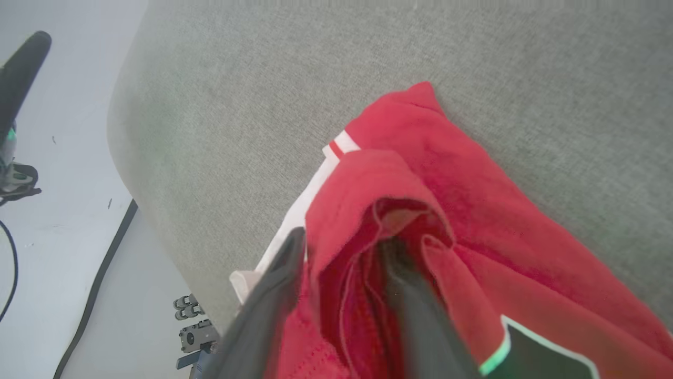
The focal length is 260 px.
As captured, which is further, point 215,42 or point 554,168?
point 215,42

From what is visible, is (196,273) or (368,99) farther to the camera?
(196,273)

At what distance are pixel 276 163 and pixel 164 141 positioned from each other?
16.6cm

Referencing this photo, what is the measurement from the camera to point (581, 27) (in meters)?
0.110

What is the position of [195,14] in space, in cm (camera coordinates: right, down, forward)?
(-14.8, -18.3, 26.4)

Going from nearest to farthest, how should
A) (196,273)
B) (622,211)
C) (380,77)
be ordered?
(622,211)
(380,77)
(196,273)

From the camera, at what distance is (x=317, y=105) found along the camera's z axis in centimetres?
18.1

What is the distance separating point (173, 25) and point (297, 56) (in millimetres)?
196

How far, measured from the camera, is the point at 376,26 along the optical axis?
16.6cm

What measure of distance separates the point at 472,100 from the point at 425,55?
0.130 ft

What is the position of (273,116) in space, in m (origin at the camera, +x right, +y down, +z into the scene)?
(-0.048, -0.056, 0.199)

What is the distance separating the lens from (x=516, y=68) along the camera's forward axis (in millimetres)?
120

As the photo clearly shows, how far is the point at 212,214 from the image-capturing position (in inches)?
9.01

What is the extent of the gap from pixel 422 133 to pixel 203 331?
20.35 inches

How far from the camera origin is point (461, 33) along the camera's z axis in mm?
134

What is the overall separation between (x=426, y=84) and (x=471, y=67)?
2.3cm

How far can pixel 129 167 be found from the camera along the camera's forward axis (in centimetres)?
32.0

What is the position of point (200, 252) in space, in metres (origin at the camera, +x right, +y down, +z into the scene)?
(-0.127, 0.059, 0.238)

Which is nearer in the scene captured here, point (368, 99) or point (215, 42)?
point (368, 99)

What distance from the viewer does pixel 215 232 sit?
0.227 m

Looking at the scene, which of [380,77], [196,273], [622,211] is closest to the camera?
[622,211]

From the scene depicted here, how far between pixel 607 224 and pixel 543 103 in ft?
0.185

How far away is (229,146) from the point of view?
220mm
